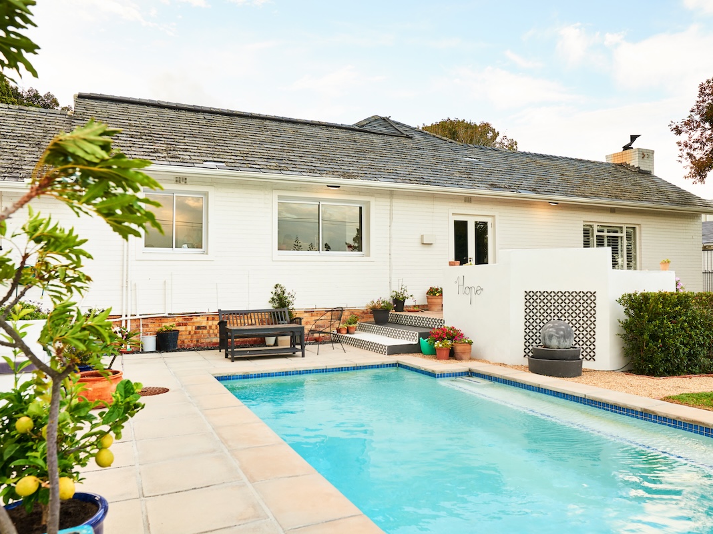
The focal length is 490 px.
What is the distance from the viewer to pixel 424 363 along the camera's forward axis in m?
8.11

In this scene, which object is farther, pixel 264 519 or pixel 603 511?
pixel 603 511

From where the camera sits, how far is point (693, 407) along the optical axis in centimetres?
522

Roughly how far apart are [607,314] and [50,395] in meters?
7.44

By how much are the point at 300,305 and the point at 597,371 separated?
5.83 m

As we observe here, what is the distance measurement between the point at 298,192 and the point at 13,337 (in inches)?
367

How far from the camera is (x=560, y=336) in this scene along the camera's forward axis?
7096 millimetres

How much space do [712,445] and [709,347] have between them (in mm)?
3645

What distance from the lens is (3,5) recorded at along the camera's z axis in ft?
4.17

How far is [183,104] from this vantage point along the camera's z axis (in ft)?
41.3

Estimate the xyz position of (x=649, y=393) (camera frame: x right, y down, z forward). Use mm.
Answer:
(3572, 1537, 5928)

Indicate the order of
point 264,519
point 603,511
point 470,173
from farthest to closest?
point 470,173, point 603,511, point 264,519

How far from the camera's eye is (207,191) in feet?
32.4

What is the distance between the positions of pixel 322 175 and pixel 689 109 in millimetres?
10923

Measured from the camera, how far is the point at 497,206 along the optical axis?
12.6 meters

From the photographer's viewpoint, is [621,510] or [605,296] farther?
[605,296]

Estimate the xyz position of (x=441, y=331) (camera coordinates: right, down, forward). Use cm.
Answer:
(153, 115, 878)

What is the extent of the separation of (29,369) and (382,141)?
1091 cm

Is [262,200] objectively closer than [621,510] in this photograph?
No

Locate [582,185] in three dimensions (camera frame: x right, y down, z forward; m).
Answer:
(6.63, -2.41, 14.30)

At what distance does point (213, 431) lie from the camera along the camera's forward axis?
4.43 metres

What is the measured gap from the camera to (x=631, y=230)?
14.4 m

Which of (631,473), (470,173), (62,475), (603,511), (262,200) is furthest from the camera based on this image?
(470,173)
